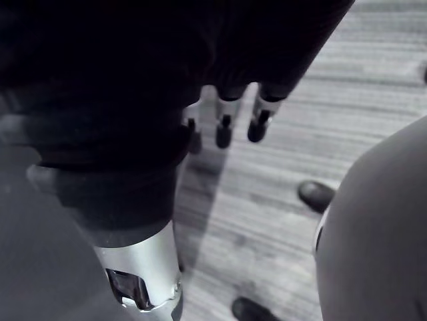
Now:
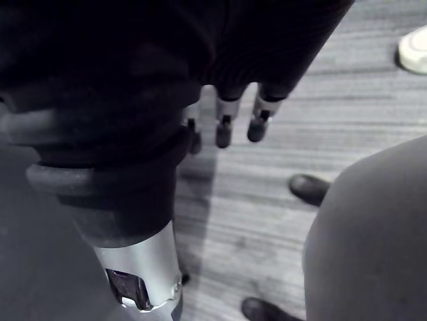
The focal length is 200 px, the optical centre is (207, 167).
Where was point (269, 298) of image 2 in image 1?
[262, 301]
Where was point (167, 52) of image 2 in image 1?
on the gripper
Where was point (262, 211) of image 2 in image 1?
[267, 213]
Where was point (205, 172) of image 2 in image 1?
[213, 166]
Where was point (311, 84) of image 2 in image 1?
[334, 90]
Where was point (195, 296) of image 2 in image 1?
[187, 289]
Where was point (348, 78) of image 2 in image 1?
[374, 88]
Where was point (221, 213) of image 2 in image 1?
[225, 210]
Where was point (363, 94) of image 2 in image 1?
[387, 107]
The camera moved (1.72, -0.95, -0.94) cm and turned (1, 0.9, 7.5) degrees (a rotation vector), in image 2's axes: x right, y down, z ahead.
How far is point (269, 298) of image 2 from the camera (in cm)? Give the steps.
Same point in image 1: (262, 301)
Lens distortion: small
With the camera's turn undone = (262, 301) rotated by (-1, -0.9, -7.5) degrees = (277, 297)
Parallax in x = 277 - 269 = 8 px, too small to triangulate
Depth by eye ≈ 52.7 cm
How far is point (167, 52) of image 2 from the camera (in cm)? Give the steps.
Same point in image 1: it moves with the camera, so can't triangulate
Depth by eye ≈ 4.6 cm
